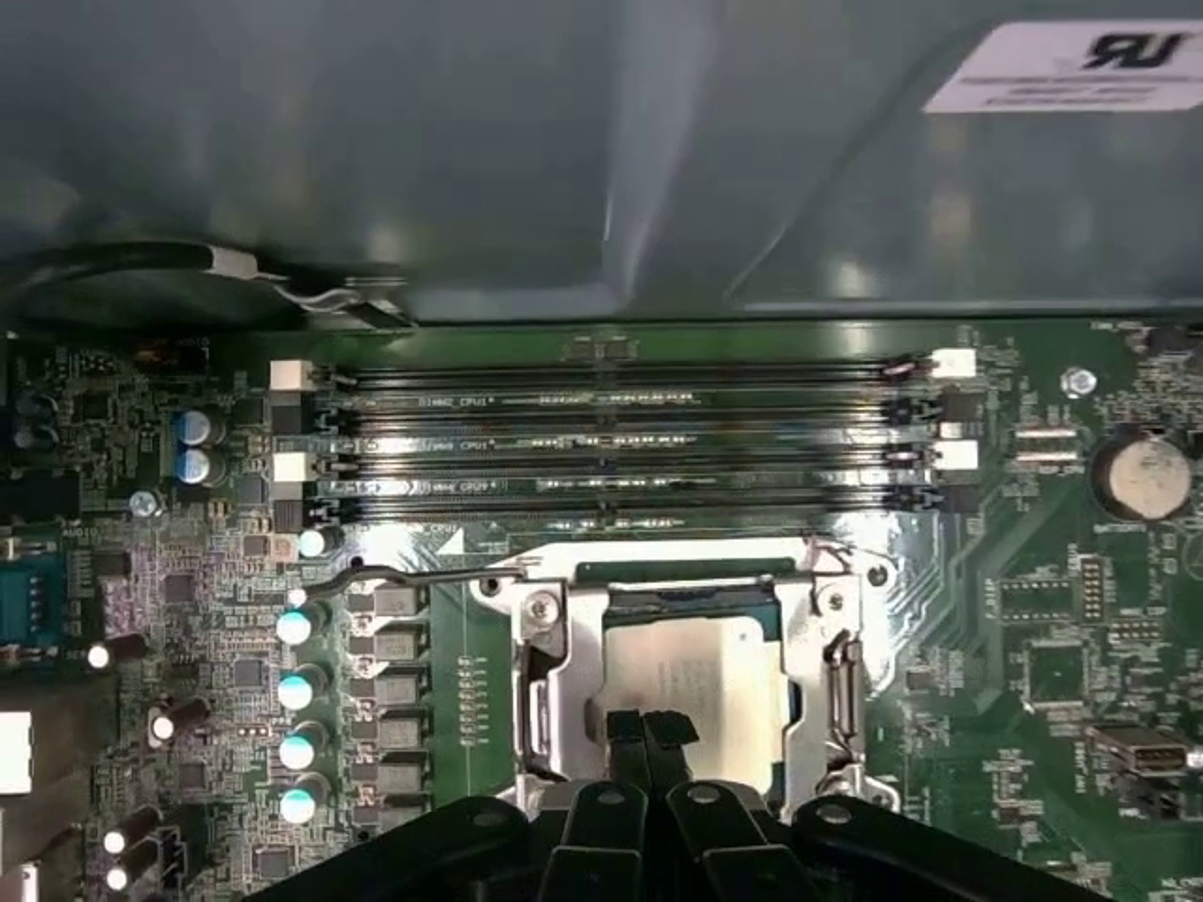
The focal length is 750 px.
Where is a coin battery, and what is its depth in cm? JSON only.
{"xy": [1141, 474], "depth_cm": 17.8}
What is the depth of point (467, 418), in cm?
17.9
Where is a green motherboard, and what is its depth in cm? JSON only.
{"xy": [1053, 641], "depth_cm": 18.3}
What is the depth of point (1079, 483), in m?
0.18
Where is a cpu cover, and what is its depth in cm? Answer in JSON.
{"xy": [542, 705], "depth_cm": 17.3}
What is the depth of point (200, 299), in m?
0.15
